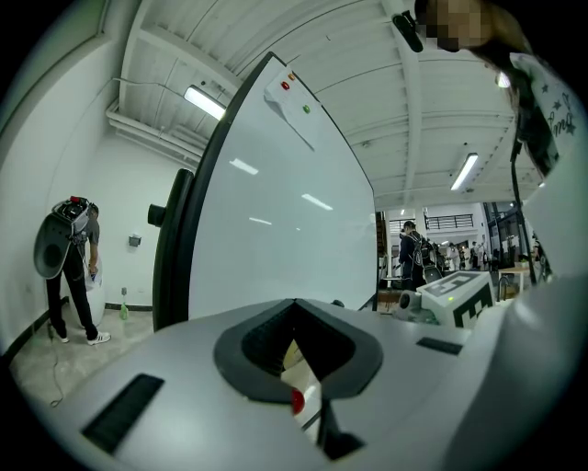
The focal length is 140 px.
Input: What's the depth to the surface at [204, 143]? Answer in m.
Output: Its depth is about 1.88 m.
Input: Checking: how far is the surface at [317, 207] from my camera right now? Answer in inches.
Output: Somewhere near 14 in.
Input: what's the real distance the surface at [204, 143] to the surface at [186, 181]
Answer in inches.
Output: Around 107 in, point to point.
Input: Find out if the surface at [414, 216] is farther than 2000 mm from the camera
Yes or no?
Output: yes
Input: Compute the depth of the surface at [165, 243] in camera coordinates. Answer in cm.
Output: It's roughly 11 cm from the lens.
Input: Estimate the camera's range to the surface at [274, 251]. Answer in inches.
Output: Maybe 9 in.
